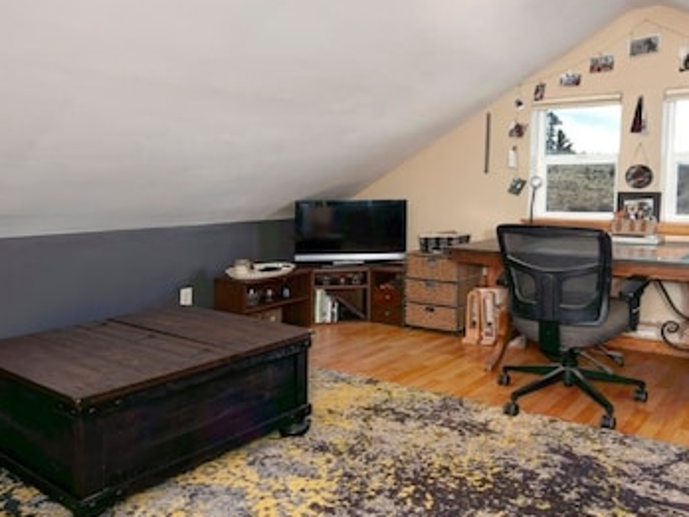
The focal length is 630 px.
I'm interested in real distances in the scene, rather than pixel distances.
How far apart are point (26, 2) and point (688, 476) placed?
8.95 feet

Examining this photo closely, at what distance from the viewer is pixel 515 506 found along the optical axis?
2.05 m

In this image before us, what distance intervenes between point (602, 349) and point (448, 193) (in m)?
1.71

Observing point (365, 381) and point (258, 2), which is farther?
point (365, 381)

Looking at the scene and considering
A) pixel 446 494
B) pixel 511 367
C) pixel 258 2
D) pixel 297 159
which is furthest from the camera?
pixel 297 159

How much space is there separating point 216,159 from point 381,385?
1.57m

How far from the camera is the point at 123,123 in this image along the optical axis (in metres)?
3.07

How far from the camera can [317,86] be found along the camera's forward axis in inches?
133

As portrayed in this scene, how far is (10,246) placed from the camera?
3843 millimetres

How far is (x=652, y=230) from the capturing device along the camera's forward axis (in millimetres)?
3769

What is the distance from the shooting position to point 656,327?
3.87 m

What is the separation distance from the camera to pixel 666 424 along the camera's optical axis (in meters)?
2.68

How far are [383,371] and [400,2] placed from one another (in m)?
1.97

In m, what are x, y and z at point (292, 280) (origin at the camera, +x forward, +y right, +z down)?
(4.86, -0.37, 0.17)

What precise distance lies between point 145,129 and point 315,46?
881 mm

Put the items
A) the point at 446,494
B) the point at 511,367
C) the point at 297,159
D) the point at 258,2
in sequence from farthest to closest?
1. the point at 297,159
2. the point at 511,367
3. the point at 258,2
4. the point at 446,494

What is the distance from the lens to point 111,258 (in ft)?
14.0

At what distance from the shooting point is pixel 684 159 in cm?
381

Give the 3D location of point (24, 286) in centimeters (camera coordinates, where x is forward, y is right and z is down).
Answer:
(390, -175, 17)

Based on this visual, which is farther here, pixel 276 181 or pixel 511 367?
pixel 276 181

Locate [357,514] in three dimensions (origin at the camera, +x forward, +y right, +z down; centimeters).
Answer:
(206, 4, 85)

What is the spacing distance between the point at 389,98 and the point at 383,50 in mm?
607

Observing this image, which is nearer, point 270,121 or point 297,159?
point 270,121
